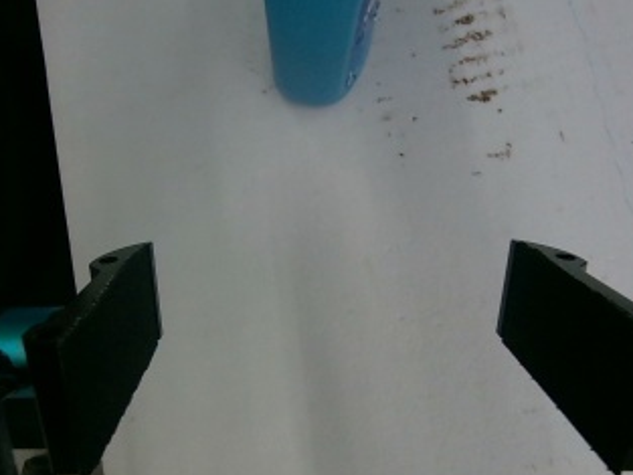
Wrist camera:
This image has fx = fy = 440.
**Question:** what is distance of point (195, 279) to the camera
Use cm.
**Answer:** 23.0 cm from the camera.

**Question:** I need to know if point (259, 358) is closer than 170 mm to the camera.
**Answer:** No.

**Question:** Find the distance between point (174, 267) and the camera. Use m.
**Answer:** Looks like 0.230 m.

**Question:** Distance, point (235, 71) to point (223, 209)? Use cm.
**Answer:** The distance is about 7.9 cm.

